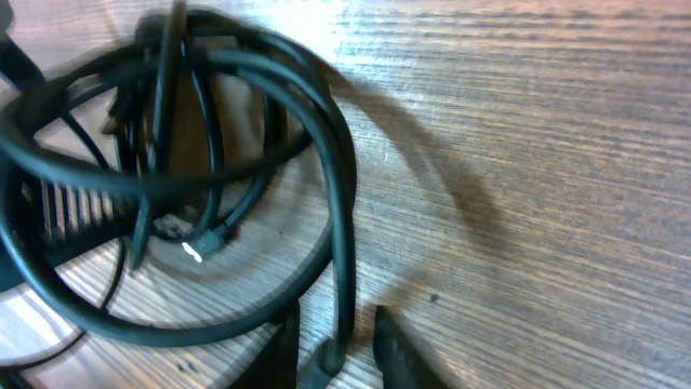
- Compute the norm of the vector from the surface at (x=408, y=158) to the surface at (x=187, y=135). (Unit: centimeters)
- 11.8 centimeters
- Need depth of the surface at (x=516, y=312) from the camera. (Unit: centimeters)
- 11.0 centimeters
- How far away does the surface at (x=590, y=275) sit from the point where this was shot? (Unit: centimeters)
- 9.9 centimeters
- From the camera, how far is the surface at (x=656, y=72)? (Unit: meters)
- 0.086 meters
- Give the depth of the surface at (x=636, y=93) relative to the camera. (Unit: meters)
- 0.088 meters
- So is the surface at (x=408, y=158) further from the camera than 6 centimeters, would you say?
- yes
